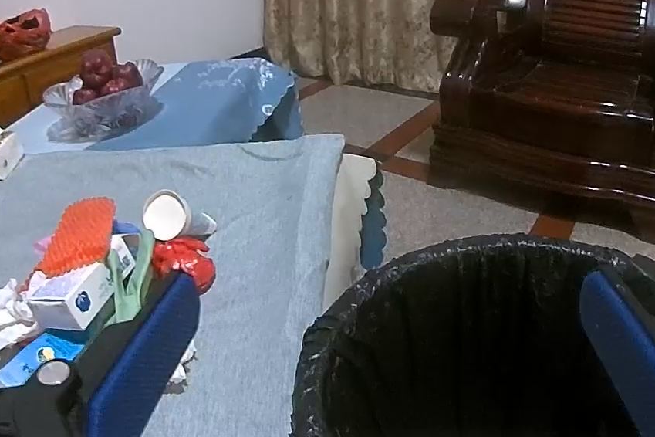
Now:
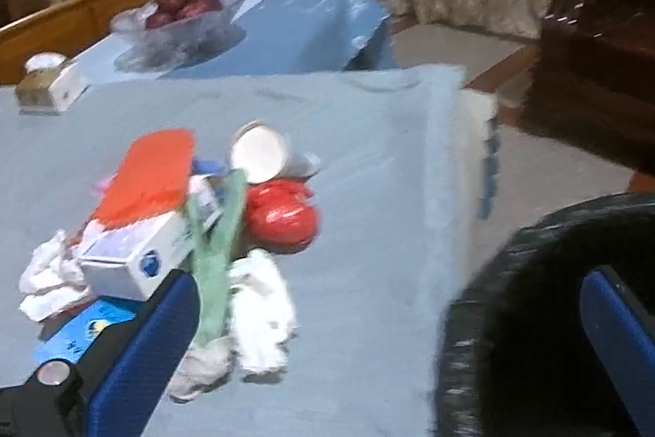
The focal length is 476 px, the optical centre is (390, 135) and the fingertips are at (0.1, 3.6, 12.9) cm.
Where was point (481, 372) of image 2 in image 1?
[328, 380]
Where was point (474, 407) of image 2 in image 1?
[318, 402]
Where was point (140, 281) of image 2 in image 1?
[76, 315]
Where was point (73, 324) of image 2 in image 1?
[25, 352]
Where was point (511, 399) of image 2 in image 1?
[406, 421]
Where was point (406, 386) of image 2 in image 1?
[275, 393]
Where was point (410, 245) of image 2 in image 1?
[285, 289]
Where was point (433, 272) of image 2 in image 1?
[299, 308]
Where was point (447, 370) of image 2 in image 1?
[302, 378]
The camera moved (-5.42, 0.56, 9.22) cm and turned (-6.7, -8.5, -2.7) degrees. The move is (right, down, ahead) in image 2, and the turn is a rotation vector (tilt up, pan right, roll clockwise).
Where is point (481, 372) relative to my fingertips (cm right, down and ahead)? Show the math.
In image 1: (328, 380)
Lens distortion: too large to triangulate
Depth by eye ≈ 23.8 cm
Right of the camera ≈ 5.1 cm
Down from the camera ≈ 13.2 cm
Offset = (right, down, depth) - fingertips = (5.1, 13.2, 23.8) - (0.1, 3.6, 12.9) = (5.0, 9.6, 10.9) cm
Would closing now pinch that exact spot? no
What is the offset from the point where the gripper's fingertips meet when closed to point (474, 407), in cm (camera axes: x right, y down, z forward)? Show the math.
In image 1: (318, 402)
Lens distortion: too large to triangulate
Depth by eye ≈ 21.4 cm
Right of the camera ≈ 4.4 cm
Down from the camera ≈ 14.1 cm
Offset = (right, down, depth) - fingertips = (4.4, 14.1, 21.4) - (0.1, 3.6, 12.9) = (4.3, 10.5, 8.5) cm
Would closing now pinch that exact spot? no
